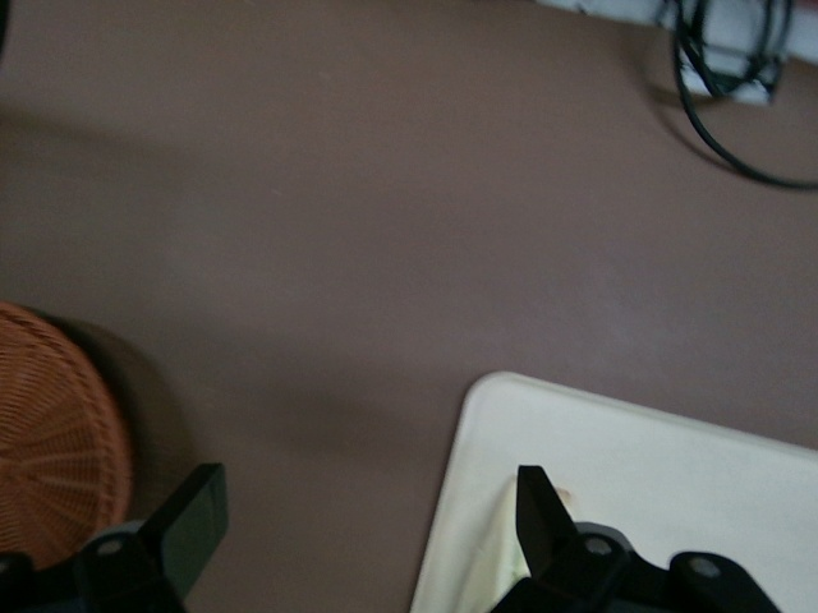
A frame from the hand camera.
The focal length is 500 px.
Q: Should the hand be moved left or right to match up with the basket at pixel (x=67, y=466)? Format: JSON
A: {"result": "left"}
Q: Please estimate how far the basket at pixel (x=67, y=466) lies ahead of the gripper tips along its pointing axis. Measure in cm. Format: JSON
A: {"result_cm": 24.5}
